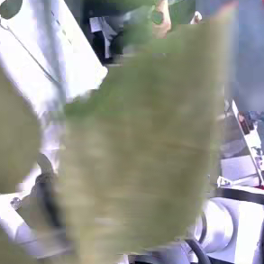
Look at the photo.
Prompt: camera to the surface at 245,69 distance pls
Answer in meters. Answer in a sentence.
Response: I'd say 5.40 m.

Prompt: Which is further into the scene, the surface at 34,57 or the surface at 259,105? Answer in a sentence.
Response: It would be the surface at 259,105.

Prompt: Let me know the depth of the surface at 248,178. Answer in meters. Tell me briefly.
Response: About 5.66 m.

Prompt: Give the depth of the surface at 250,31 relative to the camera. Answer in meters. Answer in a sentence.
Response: It's roughly 5.17 m from the lens.

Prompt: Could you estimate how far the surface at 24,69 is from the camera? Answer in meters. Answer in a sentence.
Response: I'd say 0.73 m.

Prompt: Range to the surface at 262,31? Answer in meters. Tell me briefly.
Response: Estimated at 5.15 m.

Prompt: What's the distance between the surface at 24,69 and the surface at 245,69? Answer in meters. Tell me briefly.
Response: 5.13 m

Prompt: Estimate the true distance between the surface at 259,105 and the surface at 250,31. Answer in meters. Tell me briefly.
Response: Roughly 1.20 m.

